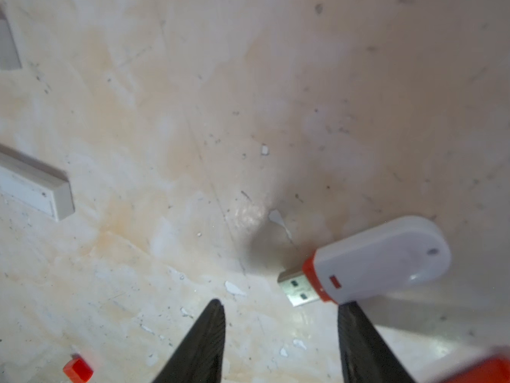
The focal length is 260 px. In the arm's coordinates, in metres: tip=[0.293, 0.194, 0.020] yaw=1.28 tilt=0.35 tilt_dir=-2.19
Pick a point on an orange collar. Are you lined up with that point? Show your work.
Orange collar: pixel (314, 280)
Going straight down, the gripper lands at: (289, 293)
Gap right in the image ≈ 0.011 m
Gap up in the image ≈ 0.012 m
Image right, in the arm's axes = (cos(yaw), sin(yaw)) = (cos(1.28), sin(1.28)) = (0.287, 0.958)
Image up, in the arm's axes = (-sin(yaw), cos(yaw)) = (-0.958, 0.287)
Move = gap right * image right + gap up * image up = 0.011 * (0.287, 0.958) + 0.012 * (-0.958, 0.287) = (-0.008, 0.014) m
Target = tip + move = (0.293, 0.194) + (-0.008, 0.014) = (0.285, 0.208) m
Length of the move = sqrt((-0.008)^2 + 0.014^2) = 0.016 m
Lined up (within 0.02 m)? 0.016 < 0.02, so yes
